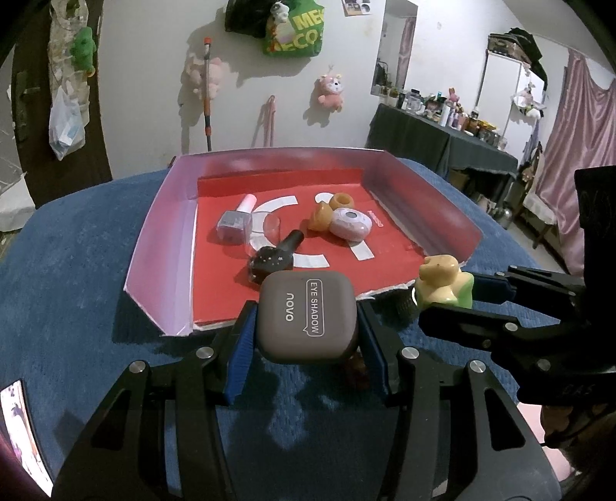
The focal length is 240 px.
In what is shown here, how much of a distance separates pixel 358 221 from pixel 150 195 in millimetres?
314

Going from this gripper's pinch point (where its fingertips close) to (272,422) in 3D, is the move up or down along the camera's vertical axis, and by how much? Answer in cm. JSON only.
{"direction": "down", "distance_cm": 8.5}

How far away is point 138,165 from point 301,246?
1.481 meters

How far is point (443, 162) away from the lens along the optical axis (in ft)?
3.550

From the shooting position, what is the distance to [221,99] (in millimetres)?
1116

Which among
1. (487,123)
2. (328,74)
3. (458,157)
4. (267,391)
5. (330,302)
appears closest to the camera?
(330,302)

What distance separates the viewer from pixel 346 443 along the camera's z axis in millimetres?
119

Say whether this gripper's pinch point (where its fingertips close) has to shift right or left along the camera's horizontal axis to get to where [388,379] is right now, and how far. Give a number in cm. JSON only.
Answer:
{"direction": "right", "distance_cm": 2.8}

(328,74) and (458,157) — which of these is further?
(328,74)

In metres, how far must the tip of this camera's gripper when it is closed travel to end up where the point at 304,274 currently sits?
0.023

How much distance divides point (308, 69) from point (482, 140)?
4.799ft

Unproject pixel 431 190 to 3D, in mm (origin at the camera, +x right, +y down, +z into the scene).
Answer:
(164, -72, 274)

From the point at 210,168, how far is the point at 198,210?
0.059 meters

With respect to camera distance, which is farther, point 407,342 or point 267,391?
point 407,342

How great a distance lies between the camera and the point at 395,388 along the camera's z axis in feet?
0.207

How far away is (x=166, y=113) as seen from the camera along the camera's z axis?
1.044 meters

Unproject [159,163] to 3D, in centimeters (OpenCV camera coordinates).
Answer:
(-92.1, -51.8, 122.6)

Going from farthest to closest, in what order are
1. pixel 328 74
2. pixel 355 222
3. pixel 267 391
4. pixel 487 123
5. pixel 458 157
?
1. pixel 487 123
2. pixel 328 74
3. pixel 458 157
4. pixel 355 222
5. pixel 267 391

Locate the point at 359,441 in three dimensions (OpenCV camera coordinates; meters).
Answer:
(0.037, 0.134, 0.120)

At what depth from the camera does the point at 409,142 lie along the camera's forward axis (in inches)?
50.44

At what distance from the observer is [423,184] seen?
286 mm

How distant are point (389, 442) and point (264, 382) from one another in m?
0.103

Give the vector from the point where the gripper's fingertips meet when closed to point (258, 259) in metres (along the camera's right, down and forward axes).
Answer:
(-0.042, -0.023, 0.079)

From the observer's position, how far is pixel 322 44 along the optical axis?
105.2 cm

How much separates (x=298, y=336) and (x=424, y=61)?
2093 mm

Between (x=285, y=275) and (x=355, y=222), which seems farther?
(x=355, y=222)

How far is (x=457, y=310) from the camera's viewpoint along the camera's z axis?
0.096 meters
